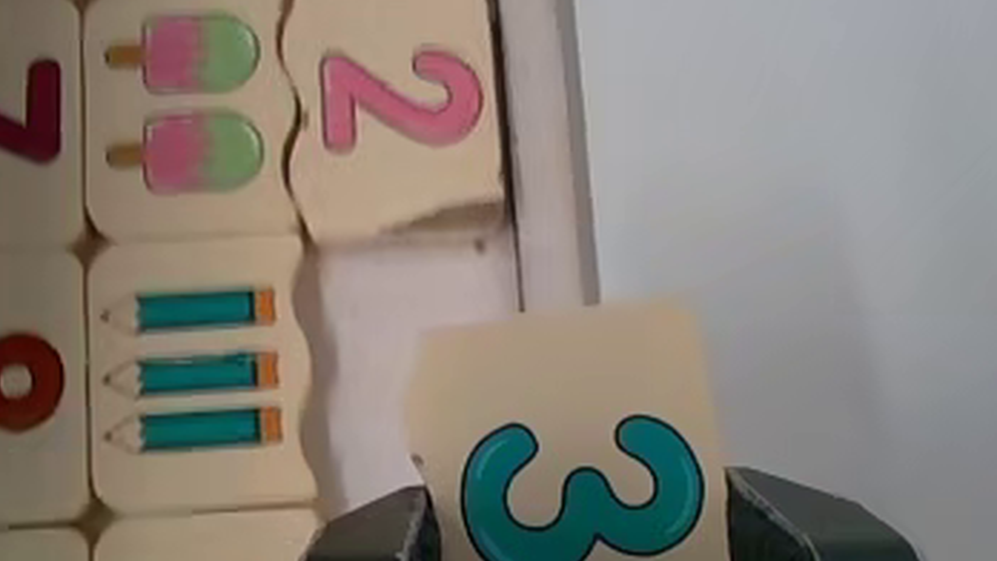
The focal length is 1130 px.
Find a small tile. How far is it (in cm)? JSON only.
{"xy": [399, 153], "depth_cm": 14.9}
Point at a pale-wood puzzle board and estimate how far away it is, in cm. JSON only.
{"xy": [356, 459], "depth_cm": 14.4}
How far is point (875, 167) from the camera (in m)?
0.155
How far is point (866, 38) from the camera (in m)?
0.158
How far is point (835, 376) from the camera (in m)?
0.151
